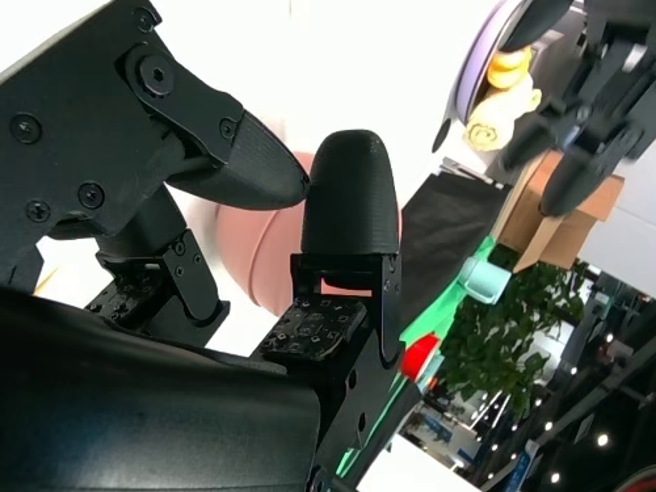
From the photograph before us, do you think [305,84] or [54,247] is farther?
[305,84]

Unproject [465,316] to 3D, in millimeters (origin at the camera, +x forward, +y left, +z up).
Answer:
(4172, -1113, -577)

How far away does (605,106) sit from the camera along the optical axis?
0.264m

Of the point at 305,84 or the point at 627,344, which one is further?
the point at 627,344

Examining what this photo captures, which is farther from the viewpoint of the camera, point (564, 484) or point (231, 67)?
point (564, 484)

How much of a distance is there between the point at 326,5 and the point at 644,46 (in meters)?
0.206

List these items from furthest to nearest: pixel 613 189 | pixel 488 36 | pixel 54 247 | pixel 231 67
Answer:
1. pixel 613 189
2. pixel 488 36
3. pixel 231 67
4. pixel 54 247

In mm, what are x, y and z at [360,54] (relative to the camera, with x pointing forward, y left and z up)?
(447, -28, 163)

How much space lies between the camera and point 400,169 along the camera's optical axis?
724mm

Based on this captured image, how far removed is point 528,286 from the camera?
386.2 centimetres

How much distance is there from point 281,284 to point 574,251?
6.793 ft

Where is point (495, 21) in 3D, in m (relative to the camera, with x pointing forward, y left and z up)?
(0.654, -0.210, 0.281)

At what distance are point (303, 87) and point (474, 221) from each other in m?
0.779

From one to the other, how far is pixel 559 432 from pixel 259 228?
5488 millimetres

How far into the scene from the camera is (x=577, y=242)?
6.928 ft

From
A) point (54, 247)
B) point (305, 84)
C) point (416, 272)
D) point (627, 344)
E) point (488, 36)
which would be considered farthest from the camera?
point (627, 344)

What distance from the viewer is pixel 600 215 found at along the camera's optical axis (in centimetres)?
195.6

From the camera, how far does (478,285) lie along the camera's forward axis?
107.6cm

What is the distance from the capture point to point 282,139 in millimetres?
408

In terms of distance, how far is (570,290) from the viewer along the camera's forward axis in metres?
3.938

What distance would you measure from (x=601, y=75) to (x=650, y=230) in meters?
2.277

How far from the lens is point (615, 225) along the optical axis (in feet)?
7.406

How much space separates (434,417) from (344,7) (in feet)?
16.005
